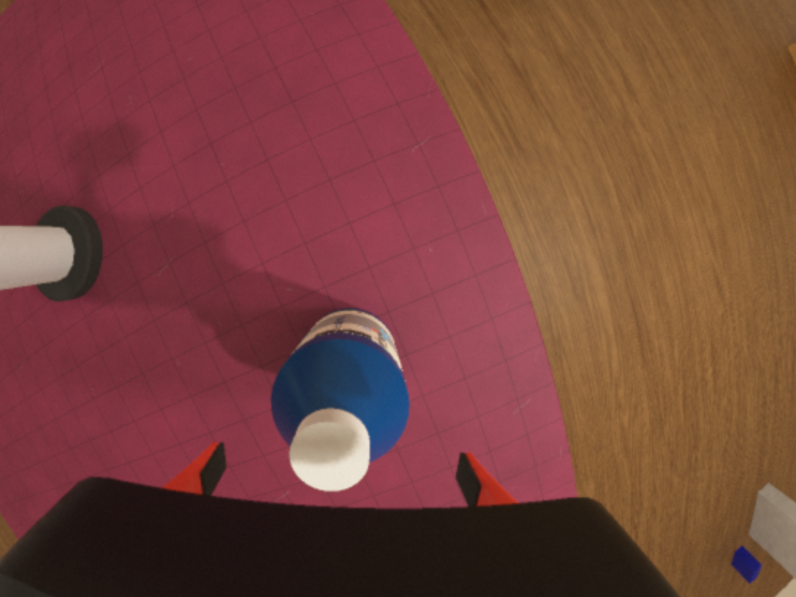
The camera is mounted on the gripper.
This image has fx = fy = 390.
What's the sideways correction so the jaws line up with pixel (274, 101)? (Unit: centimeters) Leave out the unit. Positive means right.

-5.7

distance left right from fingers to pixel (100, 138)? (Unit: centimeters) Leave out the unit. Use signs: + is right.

-22.9

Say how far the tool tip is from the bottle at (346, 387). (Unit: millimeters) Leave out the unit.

49

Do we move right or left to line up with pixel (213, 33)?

left

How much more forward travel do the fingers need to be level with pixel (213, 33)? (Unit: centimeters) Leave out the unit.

19.9

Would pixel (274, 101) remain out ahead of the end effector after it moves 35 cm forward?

no

